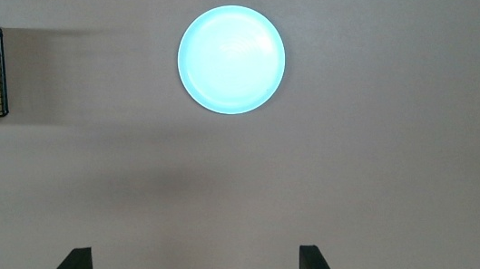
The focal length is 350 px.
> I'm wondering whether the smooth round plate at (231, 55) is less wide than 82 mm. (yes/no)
no
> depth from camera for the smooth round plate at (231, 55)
615 mm
